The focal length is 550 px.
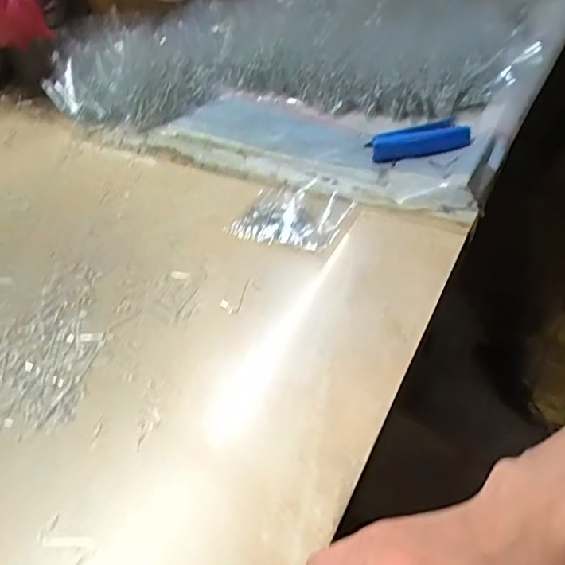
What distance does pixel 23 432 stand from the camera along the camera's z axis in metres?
0.364

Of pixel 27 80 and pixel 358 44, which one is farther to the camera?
pixel 27 80

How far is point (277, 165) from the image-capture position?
0.562 metres

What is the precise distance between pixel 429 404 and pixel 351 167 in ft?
2.741

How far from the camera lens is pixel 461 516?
0.254 m

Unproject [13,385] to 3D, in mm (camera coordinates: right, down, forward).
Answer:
(-189, 73, 391)

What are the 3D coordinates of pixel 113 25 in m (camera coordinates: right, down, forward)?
(-0.210, -0.319, 0.690)

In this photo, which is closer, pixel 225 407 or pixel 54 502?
pixel 54 502

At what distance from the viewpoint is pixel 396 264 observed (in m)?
0.456

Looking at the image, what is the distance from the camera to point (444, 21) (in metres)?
0.717

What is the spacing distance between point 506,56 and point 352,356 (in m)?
0.477

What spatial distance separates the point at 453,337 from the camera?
1167 millimetres

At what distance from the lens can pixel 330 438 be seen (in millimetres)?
351

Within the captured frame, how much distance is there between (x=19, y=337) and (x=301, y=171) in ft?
1.001

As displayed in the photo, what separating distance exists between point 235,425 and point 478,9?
0.613 meters

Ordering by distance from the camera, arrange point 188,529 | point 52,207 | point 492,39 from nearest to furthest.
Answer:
point 188,529 < point 52,207 < point 492,39

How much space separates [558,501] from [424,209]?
0.303 meters

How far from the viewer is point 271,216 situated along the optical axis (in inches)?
19.64

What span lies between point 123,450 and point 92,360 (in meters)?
0.083

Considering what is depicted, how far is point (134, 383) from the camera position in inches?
15.27

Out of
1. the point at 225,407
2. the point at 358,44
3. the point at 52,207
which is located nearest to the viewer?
the point at 225,407

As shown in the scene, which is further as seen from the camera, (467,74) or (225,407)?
(467,74)

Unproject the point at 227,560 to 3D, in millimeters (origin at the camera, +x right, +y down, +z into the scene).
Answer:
(-30, 150, 298)
